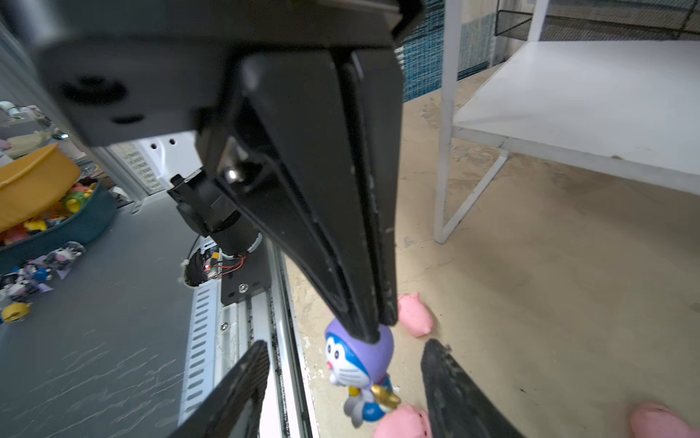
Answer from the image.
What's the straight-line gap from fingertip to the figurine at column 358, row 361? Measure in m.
about 0.007 m
